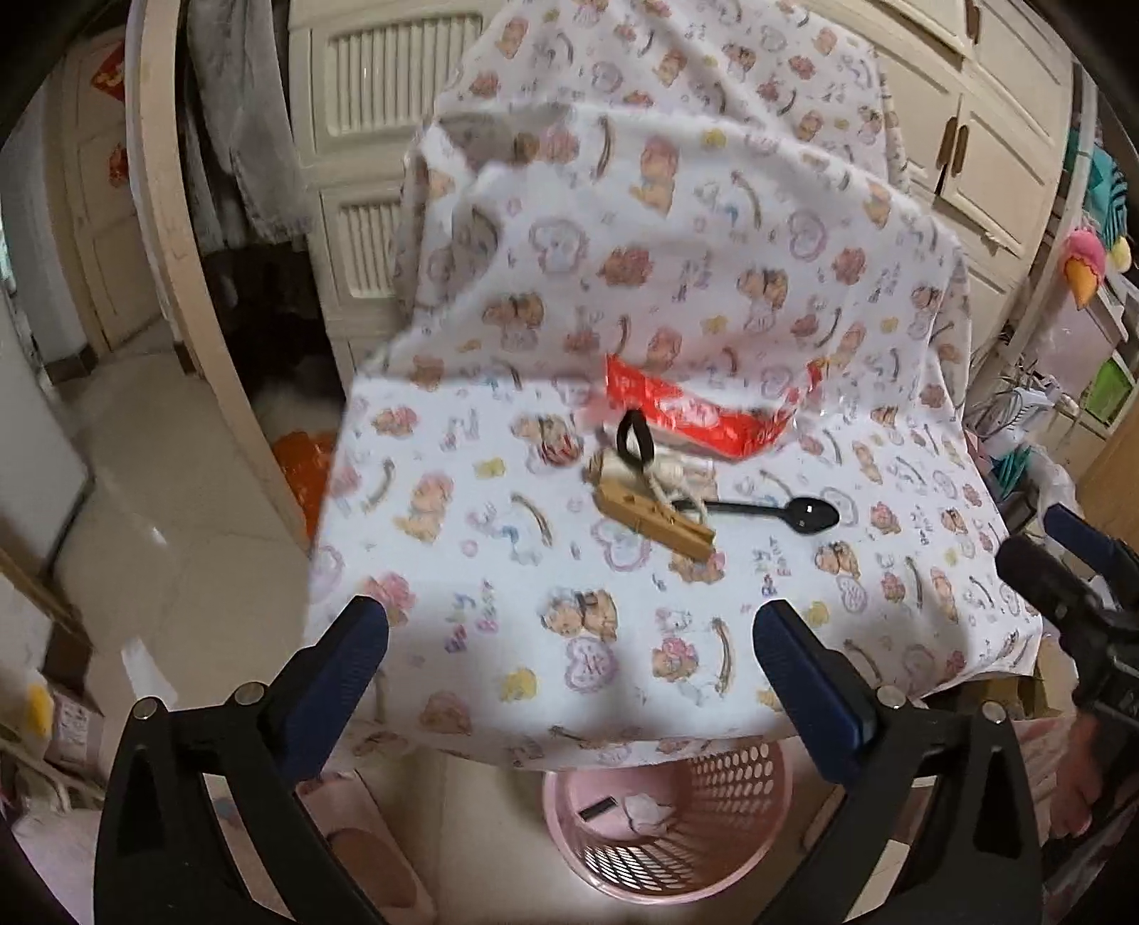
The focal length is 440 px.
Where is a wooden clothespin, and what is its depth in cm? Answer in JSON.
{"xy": [614, 499], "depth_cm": 23.8}
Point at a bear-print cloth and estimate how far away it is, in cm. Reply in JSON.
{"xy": [713, 248], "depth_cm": 23.4}
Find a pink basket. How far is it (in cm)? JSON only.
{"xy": [730, 801], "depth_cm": 36.8}
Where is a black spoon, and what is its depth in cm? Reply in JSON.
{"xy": [809, 515], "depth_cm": 25.0}
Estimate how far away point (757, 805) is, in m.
0.319
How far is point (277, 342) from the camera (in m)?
0.980
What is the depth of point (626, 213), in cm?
21.3
